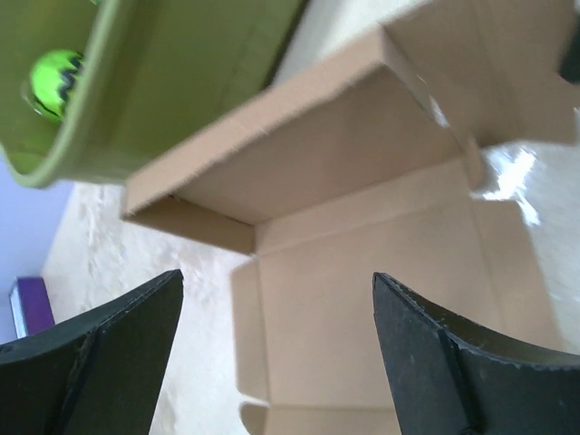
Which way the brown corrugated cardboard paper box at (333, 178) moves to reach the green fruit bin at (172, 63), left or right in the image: left.
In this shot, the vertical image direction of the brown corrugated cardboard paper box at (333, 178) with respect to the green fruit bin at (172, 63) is down.
